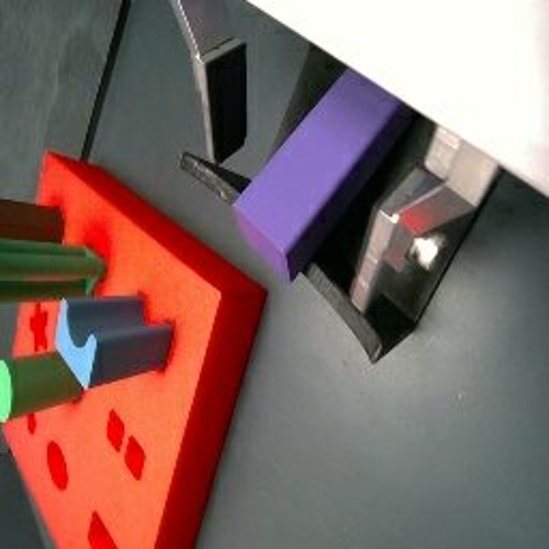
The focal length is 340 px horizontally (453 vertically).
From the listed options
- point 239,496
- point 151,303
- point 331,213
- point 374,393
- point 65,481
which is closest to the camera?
point 331,213

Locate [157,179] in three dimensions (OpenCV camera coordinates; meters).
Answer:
(-0.097, -0.064, 0.294)

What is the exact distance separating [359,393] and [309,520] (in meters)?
0.073

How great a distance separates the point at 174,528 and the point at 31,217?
8.23 inches

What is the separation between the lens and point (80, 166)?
31.0cm

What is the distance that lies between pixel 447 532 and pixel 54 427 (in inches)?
11.96

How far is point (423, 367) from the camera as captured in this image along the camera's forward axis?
18.0 centimetres

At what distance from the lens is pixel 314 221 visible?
138 mm

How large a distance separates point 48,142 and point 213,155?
257mm

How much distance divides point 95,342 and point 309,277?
0.363ft

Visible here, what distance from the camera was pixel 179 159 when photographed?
280mm

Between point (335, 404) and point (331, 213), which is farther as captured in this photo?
point (335, 404)

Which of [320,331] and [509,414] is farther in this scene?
[320,331]

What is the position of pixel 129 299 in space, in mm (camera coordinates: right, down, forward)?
(-90, 11, 218)

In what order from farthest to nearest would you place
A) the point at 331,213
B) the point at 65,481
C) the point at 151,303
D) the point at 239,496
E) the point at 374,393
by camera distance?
the point at 65,481 → the point at 239,496 → the point at 151,303 → the point at 374,393 → the point at 331,213

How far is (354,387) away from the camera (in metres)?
0.200

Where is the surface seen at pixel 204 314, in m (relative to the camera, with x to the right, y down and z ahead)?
(-0.037, 0.016, 0.197)

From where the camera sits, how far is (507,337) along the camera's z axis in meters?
0.160

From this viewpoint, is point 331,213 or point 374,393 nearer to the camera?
point 331,213

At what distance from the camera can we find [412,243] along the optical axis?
10.7cm

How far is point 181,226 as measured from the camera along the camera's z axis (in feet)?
0.910

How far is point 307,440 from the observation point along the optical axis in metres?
0.216

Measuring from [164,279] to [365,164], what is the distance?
0.135 m
